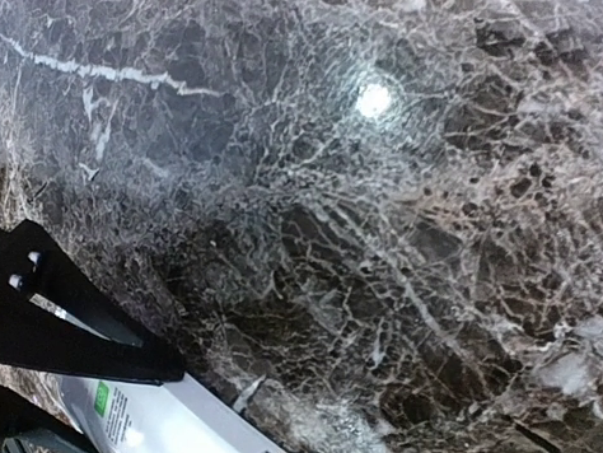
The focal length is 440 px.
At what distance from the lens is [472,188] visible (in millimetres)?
104

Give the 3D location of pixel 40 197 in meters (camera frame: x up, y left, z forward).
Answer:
(0.017, 0.142, 0.208)

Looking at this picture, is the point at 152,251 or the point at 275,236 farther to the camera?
the point at 152,251

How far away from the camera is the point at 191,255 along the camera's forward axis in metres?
0.148

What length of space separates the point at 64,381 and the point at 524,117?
0.647ft

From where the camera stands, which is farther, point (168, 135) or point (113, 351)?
point (168, 135)

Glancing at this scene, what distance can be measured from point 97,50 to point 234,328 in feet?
0.509

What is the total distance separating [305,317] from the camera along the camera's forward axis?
0.408ft

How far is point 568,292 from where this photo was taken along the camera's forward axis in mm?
90

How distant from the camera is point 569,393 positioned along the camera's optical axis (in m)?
0.087

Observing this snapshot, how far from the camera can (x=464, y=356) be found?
0.101 m

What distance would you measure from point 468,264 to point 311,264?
0.146 feet

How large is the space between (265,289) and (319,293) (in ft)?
0.062

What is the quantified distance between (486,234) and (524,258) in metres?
0.011

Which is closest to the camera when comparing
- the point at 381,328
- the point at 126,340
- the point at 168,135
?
the point at 381,328

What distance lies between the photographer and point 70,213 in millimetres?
190

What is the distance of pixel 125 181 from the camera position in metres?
0.169

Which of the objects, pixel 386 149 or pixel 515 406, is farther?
pixel 386 149

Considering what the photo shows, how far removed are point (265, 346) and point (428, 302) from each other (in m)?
0.053

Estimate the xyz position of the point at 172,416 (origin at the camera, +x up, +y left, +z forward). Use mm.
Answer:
(-61, 42, 126)

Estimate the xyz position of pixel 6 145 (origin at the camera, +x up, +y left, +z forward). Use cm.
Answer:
(5.6, 19.3, 23.9)

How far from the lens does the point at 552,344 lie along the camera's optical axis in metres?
0.091

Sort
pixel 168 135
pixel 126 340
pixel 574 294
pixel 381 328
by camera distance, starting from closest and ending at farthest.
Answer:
pixel 574 294, pixel 381 328, pixel 126 340, pixel 168 135
